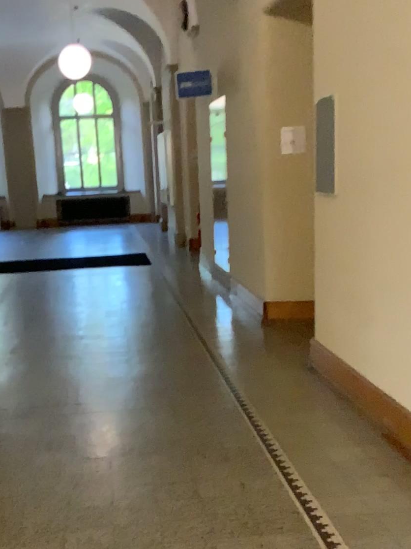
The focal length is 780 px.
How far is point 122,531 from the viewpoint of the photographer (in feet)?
10.3

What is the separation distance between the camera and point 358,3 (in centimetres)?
440

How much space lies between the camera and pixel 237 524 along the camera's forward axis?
10.4 feet

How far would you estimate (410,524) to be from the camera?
3.11 meters

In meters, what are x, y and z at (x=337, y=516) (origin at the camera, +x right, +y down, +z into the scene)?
(0.55, 1.01, 3.18)

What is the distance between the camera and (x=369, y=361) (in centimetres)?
439

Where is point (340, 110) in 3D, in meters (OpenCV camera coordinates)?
(0.81, -0.98, 4.83)

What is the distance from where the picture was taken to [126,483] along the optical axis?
11.9 ft

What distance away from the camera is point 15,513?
131 inches

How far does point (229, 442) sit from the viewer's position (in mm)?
4108

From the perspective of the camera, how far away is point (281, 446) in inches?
158

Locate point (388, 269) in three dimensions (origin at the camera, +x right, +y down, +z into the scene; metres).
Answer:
(0.95, -0.02, 4.09)
